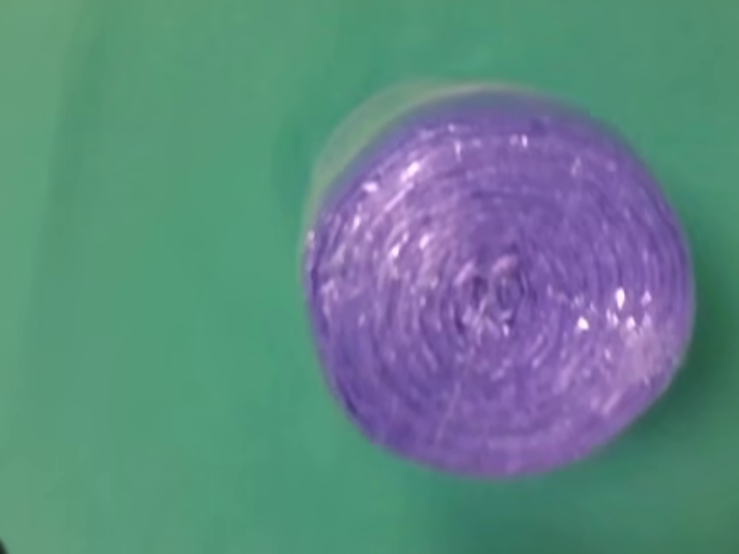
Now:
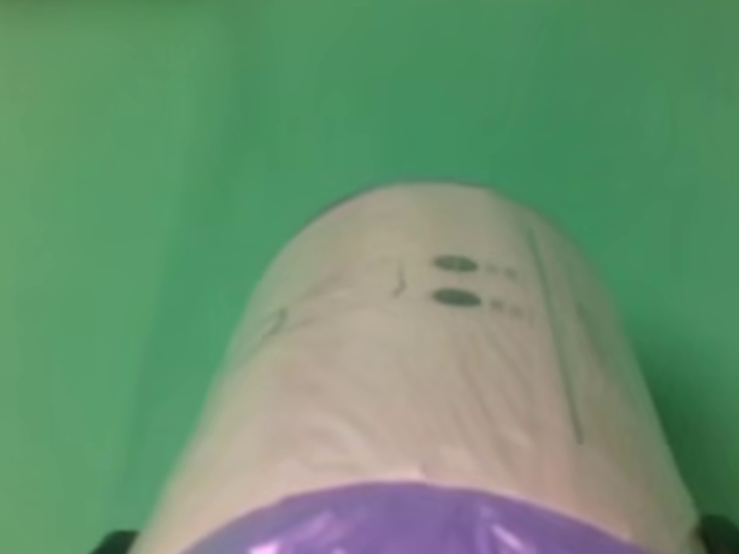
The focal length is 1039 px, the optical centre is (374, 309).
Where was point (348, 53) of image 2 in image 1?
out of view
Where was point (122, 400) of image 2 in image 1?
[55, 143]
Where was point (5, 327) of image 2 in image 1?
out of view
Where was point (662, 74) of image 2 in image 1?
out of view
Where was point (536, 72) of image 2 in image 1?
out of view
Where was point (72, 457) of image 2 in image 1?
[1, 214]
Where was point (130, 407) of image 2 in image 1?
[66, 151]
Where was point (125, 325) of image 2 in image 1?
[50, 47]
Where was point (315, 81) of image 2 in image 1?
out of view
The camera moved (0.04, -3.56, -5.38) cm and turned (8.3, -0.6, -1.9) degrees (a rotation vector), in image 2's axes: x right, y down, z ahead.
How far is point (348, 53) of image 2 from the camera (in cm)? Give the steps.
In image 1: out of view, so can't triangulate
Depth ≈ 32.2 cm
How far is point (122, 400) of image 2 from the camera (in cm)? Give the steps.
In image 1: (55, 143)
Lens distortion: small
Without the rotation = (55, 143) rotated by (-8.3, 0.6, 1.9) degrees = (74, 285)
Disparity in y = 285 - 400 = -115 px
Pixels from centre = 285 - 309 = -24 px
Depth = (focal length × move down - pixels from centre × move ahead) / disparity = (1039 × (-3.56) - (-24) × (-5.38)) / (-115) = (-3698.84 - 129.12) / (-115) = -3827.96 / (-115) = 33.3 cm
